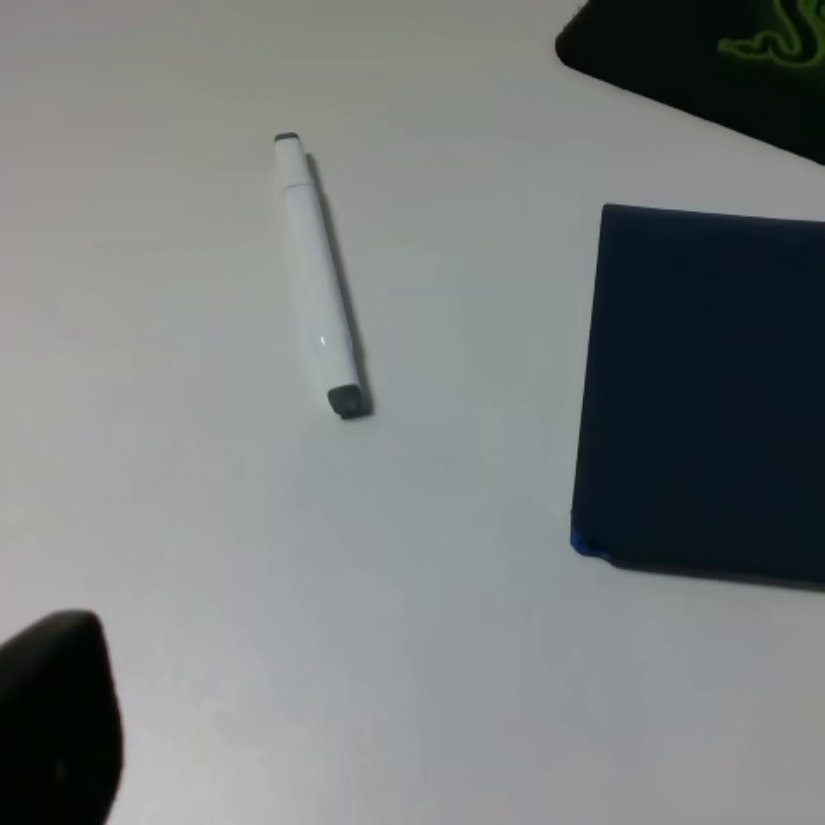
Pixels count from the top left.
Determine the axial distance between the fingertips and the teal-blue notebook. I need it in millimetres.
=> 267
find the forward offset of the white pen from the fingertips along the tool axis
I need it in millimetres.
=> 314
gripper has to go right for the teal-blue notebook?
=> Yes.
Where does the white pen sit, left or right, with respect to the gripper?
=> left
